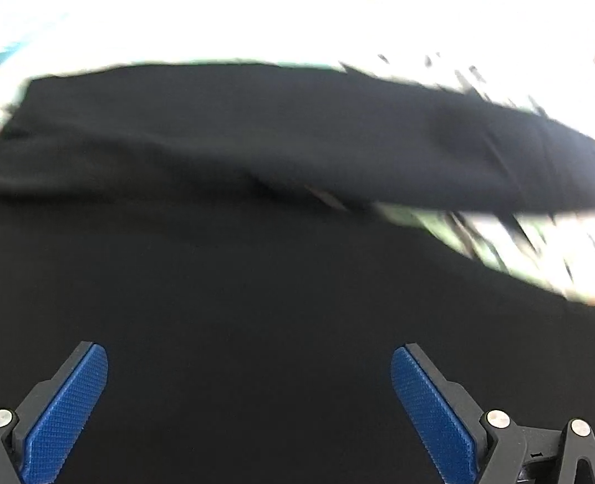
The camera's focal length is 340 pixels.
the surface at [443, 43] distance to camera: 415 millimeters
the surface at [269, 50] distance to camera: 332 millimeters
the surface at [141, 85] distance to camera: 259 millimeters
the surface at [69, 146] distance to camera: 185 millimeters
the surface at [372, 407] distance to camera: 135 millimeters
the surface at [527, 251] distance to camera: 213 millimeters
